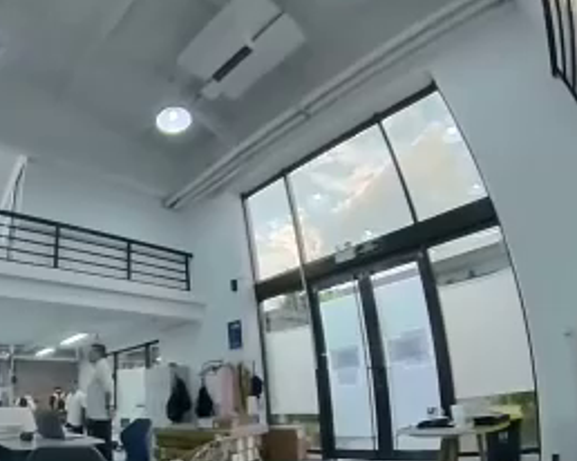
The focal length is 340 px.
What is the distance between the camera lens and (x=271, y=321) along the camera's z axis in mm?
4997

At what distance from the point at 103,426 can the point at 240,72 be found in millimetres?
4823

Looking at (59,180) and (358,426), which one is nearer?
(358,426)

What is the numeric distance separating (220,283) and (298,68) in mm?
3422

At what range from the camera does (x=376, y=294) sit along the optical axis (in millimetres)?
4395

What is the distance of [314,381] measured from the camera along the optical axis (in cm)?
437.3

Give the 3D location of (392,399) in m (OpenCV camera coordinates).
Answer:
(1.318, 1.858, 3.845)

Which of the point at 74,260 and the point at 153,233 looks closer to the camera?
the point at 74,260

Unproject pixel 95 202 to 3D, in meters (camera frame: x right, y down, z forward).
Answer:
(-2.925, -0.559, 4.770)

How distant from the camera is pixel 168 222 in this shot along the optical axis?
19.252 ft

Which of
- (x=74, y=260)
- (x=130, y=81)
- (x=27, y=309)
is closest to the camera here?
(x=27, y=309)

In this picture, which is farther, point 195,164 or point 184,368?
point 195,164

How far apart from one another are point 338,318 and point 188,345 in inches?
97.76

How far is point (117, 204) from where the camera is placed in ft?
16.780

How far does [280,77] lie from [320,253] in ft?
8.664

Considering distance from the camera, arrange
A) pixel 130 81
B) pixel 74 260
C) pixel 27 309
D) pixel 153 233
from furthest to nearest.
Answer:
pixel 153 233
pixel 130 81
pixel 74 260
pixel 27 309

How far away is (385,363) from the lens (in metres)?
4.043

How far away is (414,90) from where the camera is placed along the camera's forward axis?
15.775 ft

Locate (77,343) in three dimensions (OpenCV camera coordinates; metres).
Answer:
(-3.483, 1.855, 4.717)

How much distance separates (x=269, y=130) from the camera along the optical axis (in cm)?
517.7

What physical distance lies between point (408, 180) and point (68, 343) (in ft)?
18.464

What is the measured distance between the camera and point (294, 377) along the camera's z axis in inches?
178.26

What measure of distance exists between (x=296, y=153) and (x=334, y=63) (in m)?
1.390
